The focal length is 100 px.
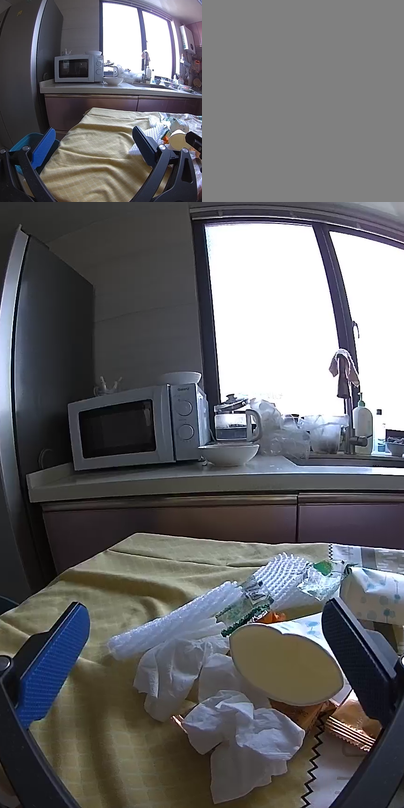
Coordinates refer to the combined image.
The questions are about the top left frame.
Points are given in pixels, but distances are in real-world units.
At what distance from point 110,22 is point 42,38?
41.15 inches

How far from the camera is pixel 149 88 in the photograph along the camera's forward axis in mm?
761

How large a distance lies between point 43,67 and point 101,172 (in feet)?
2.666

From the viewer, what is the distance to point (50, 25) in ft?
1.976

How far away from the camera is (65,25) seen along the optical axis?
0.913m

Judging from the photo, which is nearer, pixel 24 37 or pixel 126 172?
pixel 126 172

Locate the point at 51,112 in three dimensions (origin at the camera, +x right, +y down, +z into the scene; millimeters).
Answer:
(-390, 90, 681)

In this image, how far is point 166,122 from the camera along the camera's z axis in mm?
335

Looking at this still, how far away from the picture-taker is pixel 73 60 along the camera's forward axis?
76.4 cm

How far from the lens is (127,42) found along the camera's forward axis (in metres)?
1.179

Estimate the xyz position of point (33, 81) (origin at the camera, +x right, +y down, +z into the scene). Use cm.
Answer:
(-46.4, -13.8, 53.8)

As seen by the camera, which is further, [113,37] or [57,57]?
[113,37]

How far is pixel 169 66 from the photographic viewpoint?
1.344 m

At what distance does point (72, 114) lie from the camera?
0.698 metres

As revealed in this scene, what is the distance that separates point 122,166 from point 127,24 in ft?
5.389

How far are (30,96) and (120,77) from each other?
3.125 feet

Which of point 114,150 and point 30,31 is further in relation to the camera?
point 30,31
